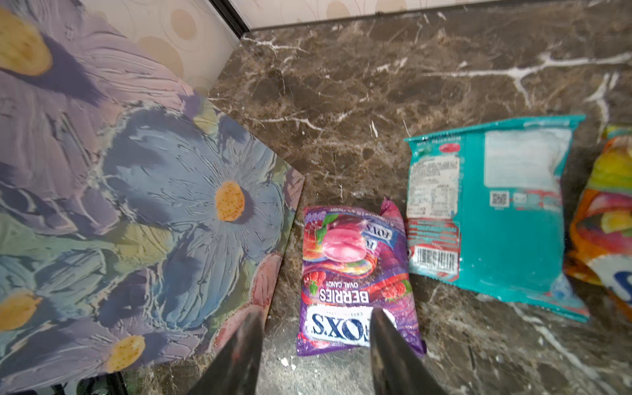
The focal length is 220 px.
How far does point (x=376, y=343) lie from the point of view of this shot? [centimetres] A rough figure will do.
8 centimetres.
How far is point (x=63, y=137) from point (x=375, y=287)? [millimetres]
235 millimetres.
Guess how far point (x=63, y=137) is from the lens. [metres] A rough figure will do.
0.11 metres.
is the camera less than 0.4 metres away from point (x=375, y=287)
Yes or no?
Yes.
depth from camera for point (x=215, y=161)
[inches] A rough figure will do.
8 inches.
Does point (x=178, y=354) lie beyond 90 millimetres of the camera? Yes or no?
Yes.
